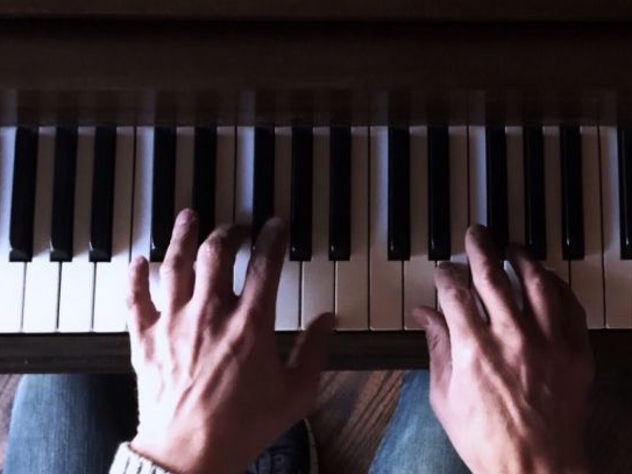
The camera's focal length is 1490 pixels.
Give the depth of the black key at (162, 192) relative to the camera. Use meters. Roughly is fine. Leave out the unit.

1.04

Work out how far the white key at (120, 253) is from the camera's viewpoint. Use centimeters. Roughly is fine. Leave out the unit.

105

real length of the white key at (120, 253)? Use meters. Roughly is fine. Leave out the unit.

0.14

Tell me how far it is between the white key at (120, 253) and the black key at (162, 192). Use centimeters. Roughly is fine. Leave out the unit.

5

